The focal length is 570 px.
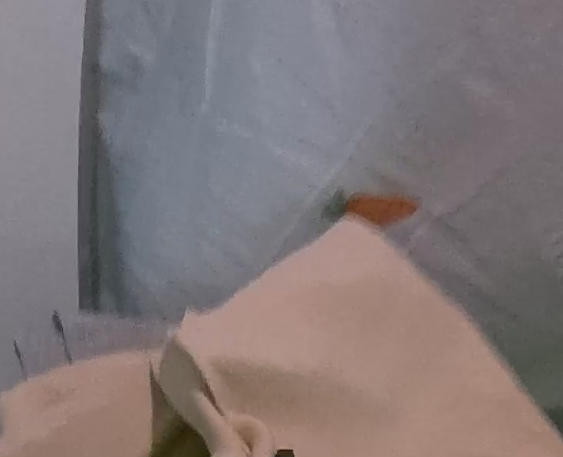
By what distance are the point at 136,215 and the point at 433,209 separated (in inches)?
10.16

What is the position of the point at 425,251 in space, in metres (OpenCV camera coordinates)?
(0.105, 0.015, 0.411)

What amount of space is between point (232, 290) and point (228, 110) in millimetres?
148

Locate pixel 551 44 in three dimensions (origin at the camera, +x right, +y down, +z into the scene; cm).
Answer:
(18.8, -13.6, 35.9)

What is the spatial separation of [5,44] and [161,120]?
0.159 meters

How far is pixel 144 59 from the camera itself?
47.8cm

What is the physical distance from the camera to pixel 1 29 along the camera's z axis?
344mm

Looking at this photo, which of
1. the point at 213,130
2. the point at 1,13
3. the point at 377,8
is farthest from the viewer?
the point at 213,130

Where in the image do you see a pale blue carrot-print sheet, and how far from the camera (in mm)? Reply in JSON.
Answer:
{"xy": [528, 37], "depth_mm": 365}

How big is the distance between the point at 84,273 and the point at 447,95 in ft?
1.103

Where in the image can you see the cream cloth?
[334,360]

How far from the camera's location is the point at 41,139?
401mm

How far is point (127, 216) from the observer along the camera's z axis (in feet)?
1.666

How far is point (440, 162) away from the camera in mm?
400

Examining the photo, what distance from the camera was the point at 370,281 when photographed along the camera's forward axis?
1.007 ft

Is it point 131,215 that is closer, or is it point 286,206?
point 286,206

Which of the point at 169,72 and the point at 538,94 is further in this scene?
the point at 169,72

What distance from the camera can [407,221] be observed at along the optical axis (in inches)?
16.24

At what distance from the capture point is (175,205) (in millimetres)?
485
